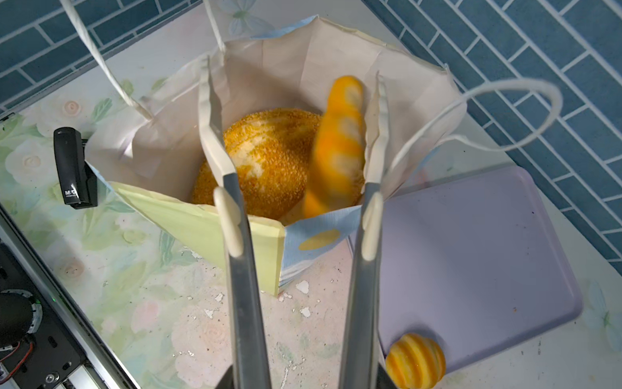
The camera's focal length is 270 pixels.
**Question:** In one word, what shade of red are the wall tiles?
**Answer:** Blue

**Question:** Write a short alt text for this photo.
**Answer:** A gripper at an open bag of golden bread-like items on a floral countertop.

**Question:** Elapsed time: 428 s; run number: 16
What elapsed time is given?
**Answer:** The elapsed time is 428 s.

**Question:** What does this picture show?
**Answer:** Two gripper fingers reach over an open bag holding yellow-orange bread-like items, on a floral surface beside a purple board and a blue tiled wall.

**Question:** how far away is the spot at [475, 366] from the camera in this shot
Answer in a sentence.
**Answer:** The picture puts the spot at [475, 366] at a depth of 0.417 metres.

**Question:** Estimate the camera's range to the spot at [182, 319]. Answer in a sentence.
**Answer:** The depth of the spot at [182, 319] is 0.364 metres.

